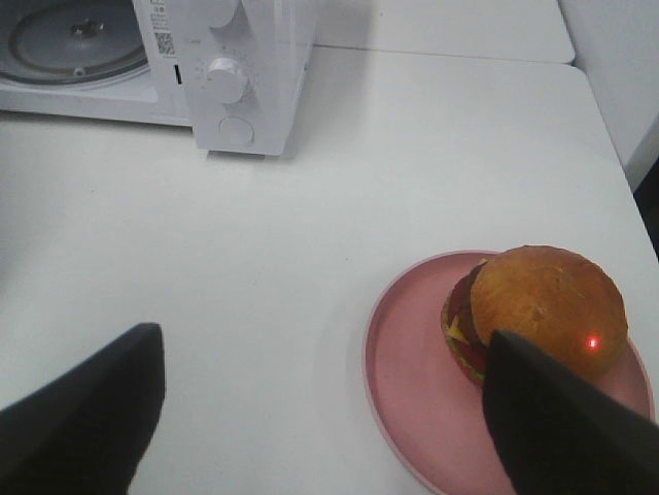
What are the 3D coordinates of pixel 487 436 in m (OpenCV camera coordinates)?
(0.108, 0.143, 0.357)

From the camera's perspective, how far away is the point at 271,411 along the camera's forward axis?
1.224ft

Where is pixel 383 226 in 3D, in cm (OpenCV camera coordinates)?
(5.1, -0.2, 49.2)

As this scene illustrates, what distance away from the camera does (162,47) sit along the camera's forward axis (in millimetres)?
480

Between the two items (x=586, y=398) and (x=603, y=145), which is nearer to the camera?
(x=586, y=398)

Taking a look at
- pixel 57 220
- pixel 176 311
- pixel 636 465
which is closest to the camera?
pixel 636 465

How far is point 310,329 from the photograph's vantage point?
417 mm

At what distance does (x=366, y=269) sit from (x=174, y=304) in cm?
16.6

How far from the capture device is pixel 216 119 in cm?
51.0

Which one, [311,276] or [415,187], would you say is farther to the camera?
[415,187]

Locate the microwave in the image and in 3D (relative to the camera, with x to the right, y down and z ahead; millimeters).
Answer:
[248, 72], at (-74, -141, 468)

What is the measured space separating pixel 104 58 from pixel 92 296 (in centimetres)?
28.8

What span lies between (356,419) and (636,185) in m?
0.410

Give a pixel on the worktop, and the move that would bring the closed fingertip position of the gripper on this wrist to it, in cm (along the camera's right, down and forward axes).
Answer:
[258, 259], offset (-6.5, -0.4, 34.3)

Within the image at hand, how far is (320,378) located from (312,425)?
3.5 centimetres

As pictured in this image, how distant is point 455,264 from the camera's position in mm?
437

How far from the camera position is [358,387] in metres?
0.385

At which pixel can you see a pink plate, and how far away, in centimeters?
[412,383], 38.0 centimeters

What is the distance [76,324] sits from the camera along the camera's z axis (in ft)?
1.378

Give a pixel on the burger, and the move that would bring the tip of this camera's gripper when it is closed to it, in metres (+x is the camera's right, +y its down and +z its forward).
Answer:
[541,310], offset (0.130, 0.019, 0.199)

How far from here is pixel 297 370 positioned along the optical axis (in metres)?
0.394
